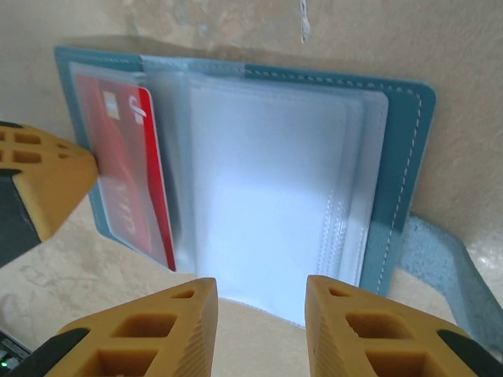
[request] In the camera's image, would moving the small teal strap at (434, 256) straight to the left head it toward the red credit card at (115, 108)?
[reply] yes
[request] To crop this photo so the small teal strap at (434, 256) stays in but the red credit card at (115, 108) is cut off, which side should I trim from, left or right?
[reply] left
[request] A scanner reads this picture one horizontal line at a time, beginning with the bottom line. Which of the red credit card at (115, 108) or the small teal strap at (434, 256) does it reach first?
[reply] the small teal strap
